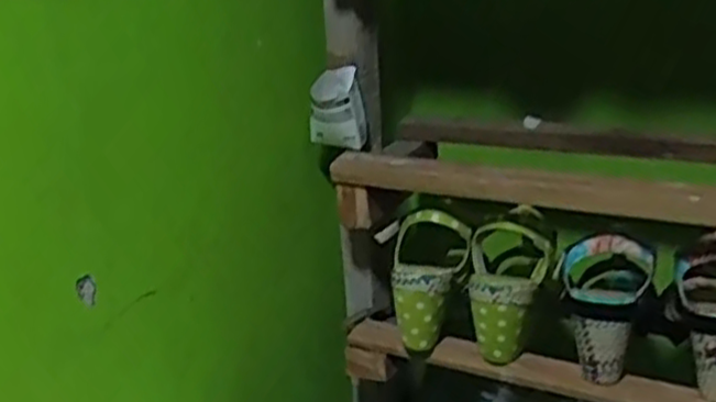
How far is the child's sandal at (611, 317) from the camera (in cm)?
77.2
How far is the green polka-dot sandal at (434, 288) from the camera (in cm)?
85.1
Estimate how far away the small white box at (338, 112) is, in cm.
89.1
